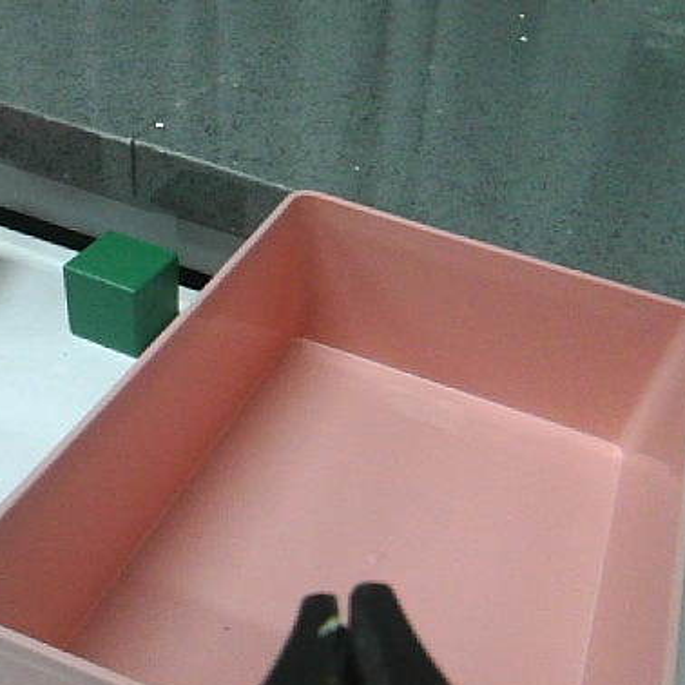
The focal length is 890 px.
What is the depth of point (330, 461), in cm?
48.8
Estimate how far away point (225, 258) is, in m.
0.565
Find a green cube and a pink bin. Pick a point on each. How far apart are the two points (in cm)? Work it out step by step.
Green cube: pixel (124, 279), depth ≈ 51.1 cm
Pink bin: pixel (446, 417), depth ≈ 52.8 cm
Difference in the image plane ≈ 20.3 cm
Depth difference = 52.8 − 51.1 = 1.7 cm
Straight-line distance = √(difference in the image plane² + depth difference²) = √(20.3² + 1.7²) = 20.4 cm
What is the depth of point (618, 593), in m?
0.407
